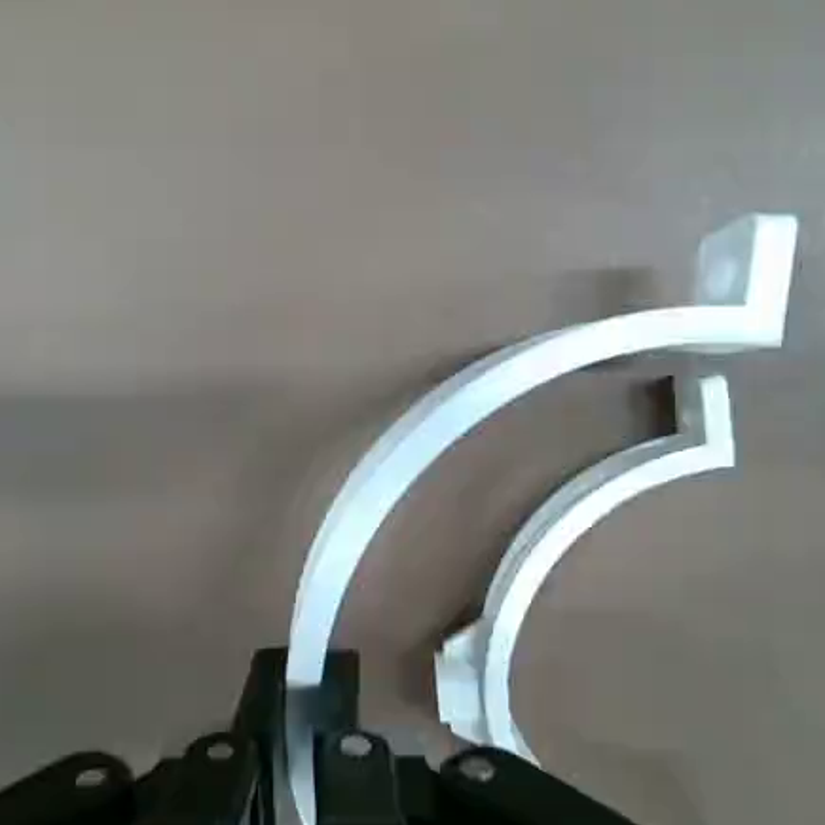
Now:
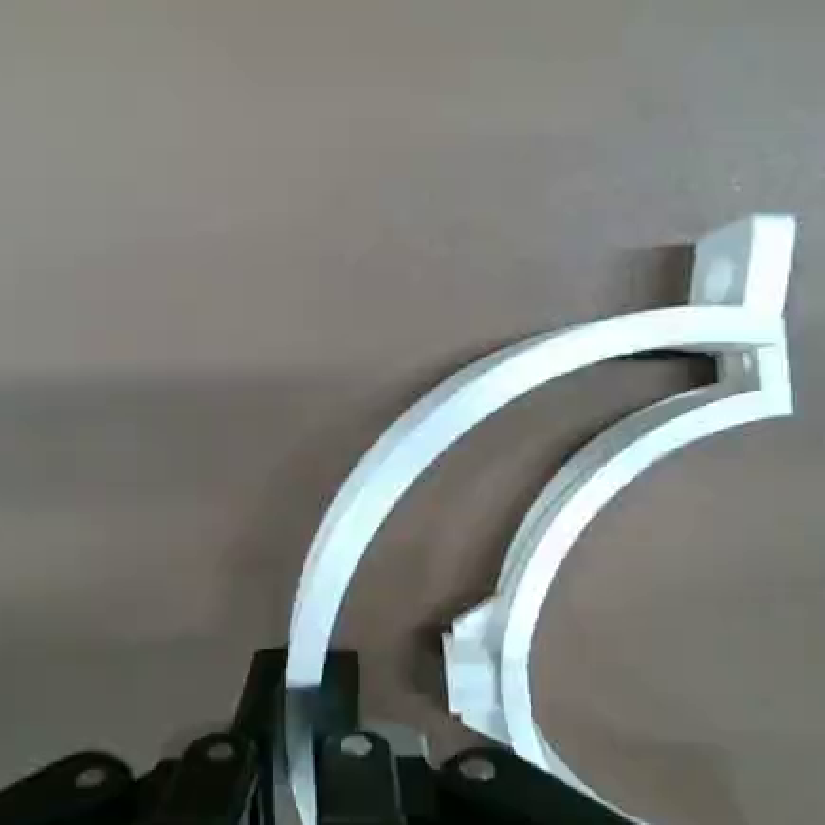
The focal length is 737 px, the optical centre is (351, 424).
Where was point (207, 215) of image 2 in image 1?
[239, 282]
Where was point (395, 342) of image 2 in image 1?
[401, 394]
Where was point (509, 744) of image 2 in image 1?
[502, 747]
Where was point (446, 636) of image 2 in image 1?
[437, 653]
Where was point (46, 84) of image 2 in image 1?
[101, 168]
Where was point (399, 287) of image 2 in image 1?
[405, 346]
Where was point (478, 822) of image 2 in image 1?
on the gripper
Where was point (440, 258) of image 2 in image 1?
[442, 322]
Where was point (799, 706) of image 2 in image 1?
[761, 721]
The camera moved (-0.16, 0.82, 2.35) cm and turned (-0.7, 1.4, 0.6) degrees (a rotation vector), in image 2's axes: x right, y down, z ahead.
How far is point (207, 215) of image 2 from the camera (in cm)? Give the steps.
Same point in image 1: (239, 282)
Lens distortion: small
With the camera's turn undone = (239, 282) rotated by (0.7, -1.4, -0.6) degrees = (219, 273)
Shift in y = 273 - 215 = 58 px
Pixels from centre = 273 - 424 = -151 px
Depth = (focal length * move down - pixels from centre * move ahead) / shift = (737 * 0.82 - (-151) * 2.35) / 58 = (604.34 - (-354.85)) / 58 = 959.19 / 58 = 16.5 cm
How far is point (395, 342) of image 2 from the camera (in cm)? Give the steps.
Same point in image 1: (401, 394)
Lens distortion: small
With the camera's turn undone = (401, 394) rotated by (0.7, -1.4, -0.6) degrees = (383, 385)
Shift in y = 385 - 342 = 43 px
Pixels from centre = 385 - 424 = -39 px
Depth = (focal length * move down - pixels from centre * move ahead) / shift = (737 * 0.82 - (-39) * 2.35) / 43 = (604.34 - (-91.65)) / 43 = 695.99 / 43 = 16.2 cm
